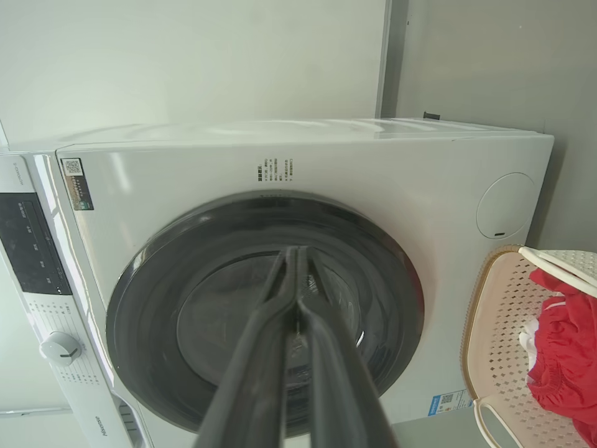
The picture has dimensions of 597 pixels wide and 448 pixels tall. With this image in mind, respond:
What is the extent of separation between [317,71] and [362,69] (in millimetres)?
142

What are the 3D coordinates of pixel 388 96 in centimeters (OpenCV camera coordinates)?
(30.3, -42.4, 103.3)

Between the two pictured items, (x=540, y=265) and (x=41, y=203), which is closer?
(x=540, y=265)

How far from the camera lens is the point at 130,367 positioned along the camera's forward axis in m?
0.454

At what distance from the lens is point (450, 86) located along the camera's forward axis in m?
0.764

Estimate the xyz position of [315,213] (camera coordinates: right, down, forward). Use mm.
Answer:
(24, -14, 418)

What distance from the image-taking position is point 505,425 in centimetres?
42.8

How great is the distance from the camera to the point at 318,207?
41.3 cm

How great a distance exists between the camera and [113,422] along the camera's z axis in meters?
0.574

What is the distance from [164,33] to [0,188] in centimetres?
65.6

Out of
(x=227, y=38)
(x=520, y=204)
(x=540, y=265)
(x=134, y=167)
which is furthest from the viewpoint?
(x=227, y=38)

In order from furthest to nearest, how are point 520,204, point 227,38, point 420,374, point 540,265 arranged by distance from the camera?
point 227,38
point 420,374
point 520,204
point 540,265

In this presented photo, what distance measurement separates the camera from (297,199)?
16.04 inches

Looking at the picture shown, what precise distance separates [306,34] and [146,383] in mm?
964

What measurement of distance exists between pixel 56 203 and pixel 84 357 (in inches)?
10.94

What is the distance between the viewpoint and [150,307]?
1.440 feet

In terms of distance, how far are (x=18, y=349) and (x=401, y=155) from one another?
146.2 cm

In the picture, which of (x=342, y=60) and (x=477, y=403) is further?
(x=342, y=60)

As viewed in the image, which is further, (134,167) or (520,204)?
(520,204)

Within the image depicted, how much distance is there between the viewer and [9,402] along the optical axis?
1166 mm

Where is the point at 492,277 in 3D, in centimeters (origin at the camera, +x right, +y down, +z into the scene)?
(29.5, 8.1, 44.1)

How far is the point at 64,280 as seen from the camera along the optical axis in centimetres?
46.8

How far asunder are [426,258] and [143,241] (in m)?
0.427
